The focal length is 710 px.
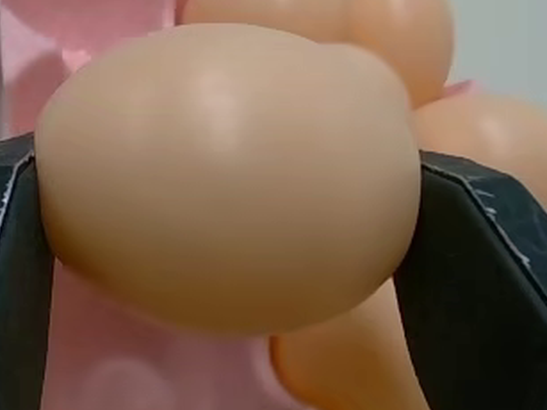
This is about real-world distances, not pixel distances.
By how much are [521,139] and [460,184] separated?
0.313 feet

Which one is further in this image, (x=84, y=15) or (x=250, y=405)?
(x=84, y=15)

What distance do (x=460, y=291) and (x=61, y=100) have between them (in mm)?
52

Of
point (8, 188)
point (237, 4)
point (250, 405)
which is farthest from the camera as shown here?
point (237, 4)

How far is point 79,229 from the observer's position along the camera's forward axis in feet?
0.265

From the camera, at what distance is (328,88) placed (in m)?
0.086

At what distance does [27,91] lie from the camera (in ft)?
0.444

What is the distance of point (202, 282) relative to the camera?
3.13 inches

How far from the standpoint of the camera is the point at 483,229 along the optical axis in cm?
7.8

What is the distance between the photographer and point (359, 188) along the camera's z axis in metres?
0.082

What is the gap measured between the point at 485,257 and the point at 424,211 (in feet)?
0.047

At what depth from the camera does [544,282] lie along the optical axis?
7.1 cm

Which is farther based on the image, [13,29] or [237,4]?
[237,4]

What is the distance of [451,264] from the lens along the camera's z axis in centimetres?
8.4

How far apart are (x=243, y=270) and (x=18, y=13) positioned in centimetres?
11.6

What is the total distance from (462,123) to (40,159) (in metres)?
0.116

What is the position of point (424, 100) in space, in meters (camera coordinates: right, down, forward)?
(0.040, -0.029, 0.195)

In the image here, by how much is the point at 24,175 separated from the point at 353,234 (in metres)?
0.038

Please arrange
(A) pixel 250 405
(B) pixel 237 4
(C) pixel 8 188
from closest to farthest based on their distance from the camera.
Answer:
(C) pixel 8 188
(A) pixel 250 405
(B) pixel 237 4

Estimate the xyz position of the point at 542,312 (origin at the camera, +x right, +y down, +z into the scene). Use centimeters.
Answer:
(2.4, 0.9, 6.9)

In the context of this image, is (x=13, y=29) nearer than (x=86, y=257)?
No

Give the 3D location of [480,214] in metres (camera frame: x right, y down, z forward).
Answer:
(0.022, 0.001, 0.079)

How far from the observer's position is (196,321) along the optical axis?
83mm
